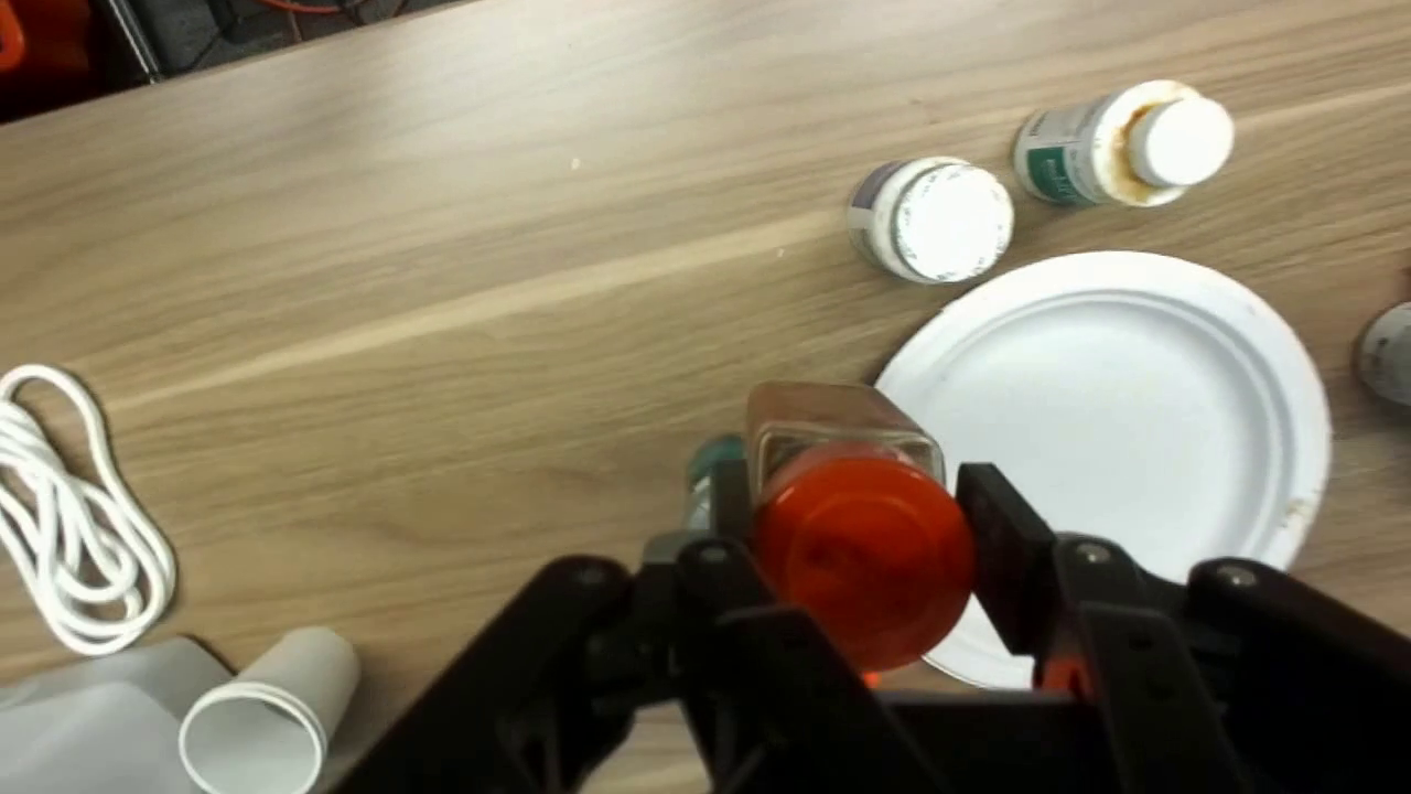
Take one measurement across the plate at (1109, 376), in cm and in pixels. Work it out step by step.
Physical span: about 19.8 cm
Edge pixels: (934, 318), (1325, 480)
Span in pixels = sqrt((1325 - 934)^2 + (480 - 318)^2) = 423 px
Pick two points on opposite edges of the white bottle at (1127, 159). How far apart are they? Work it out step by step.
Physical span: about 4.0 cm
Edge pixels: (1110, 95), (1141, 207)
Span in pixels = sqrt((1141 - 1110)^2 + (207 - 95)^2) = 116 px
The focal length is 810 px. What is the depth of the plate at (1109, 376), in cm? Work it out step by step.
Depth = focal length * physical span / span in pixels = 810 * 19.8 / 423 = 37.9 cm
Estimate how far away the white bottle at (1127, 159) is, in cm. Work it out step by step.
Depth = focal length * physical span / span in pixels = 810 * 4.0 / 116 = 27.9 cm
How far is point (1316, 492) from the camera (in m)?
0.372
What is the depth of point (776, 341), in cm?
37.4
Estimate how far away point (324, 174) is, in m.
0.358
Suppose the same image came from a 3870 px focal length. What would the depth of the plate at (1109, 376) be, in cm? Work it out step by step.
Depth = focal length * physical span / span in pixels = 3870 * 19.8 / 423 = 181.1 cm
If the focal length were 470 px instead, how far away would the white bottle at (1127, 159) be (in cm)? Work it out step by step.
Depth = focal length * physical span / span in pixels = 470 * 4.0 / 116 = 16.2 cm
